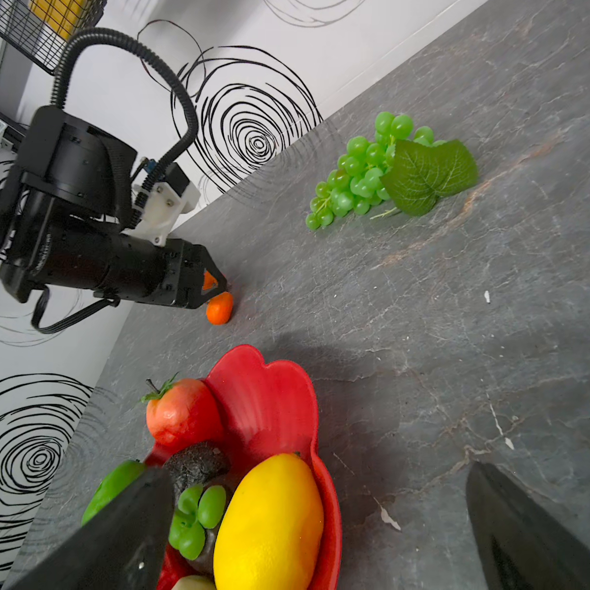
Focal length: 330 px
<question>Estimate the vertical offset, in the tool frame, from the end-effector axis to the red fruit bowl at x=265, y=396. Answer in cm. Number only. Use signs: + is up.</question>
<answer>-12.6</answer>
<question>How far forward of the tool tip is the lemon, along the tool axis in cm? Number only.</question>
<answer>5.1</answer>
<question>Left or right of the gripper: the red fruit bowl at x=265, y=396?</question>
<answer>left</answer>
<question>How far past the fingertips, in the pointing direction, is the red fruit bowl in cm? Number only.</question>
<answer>16.6</answer>
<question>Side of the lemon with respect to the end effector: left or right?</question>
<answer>left</answer>
